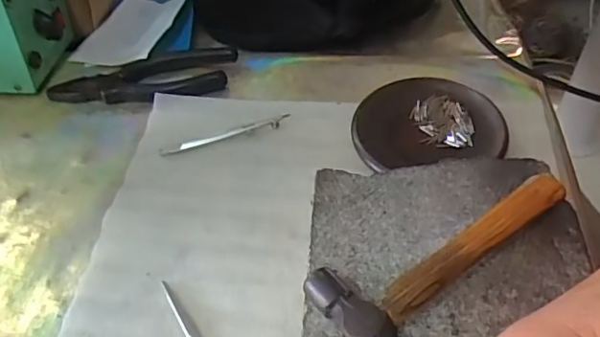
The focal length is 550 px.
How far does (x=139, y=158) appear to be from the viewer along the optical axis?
0.44 meters

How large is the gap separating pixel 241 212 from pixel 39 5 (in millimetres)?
295

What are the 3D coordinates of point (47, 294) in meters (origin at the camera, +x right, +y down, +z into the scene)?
(-0.168, 0.084, 0.364)

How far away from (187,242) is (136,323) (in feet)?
0.20

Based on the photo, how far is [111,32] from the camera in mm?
557

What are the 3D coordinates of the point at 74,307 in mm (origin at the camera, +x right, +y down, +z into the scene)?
(-145, 89, 351)

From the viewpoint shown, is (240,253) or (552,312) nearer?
(552,312)

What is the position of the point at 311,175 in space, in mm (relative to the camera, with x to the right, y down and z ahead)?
(9, 5, 412)

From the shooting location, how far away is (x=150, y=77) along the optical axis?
49.1cm

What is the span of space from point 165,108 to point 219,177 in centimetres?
9.5

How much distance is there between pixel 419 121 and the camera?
442 millimetres

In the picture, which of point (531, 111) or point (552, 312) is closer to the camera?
point (552, 312)

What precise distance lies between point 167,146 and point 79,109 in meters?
0.10

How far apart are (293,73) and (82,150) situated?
19.5cm

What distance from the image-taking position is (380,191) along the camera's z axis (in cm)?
32.9

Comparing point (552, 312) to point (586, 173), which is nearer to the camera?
point (552, 312)

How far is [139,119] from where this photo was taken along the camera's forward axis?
0.47 m

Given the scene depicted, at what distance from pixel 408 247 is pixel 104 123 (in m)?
0.29

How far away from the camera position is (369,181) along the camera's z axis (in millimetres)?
335

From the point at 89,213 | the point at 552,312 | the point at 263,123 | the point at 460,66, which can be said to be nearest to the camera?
the point at 552,312

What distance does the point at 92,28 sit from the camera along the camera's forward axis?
0.56 m

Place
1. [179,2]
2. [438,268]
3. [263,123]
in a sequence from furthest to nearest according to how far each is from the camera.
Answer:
[179,2]
[263,123]
[438,268]

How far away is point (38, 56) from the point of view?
50.0 cm
